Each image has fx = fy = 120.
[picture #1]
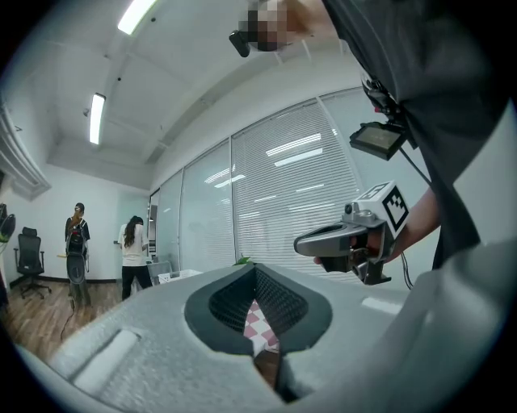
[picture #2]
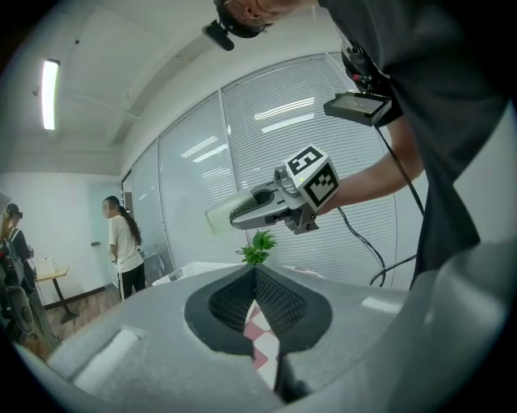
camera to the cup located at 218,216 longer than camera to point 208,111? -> no
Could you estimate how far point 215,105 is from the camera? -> around 0.99 m
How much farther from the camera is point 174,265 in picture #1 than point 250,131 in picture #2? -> 0.78 m
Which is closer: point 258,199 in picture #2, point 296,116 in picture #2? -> point 258,199 in picture #2
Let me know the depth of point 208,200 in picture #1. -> around 1.45 m
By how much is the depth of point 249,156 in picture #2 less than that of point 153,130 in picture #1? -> 1.14 m
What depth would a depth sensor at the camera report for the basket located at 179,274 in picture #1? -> around 0.74 m
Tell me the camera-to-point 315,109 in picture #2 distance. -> around 0.72 m
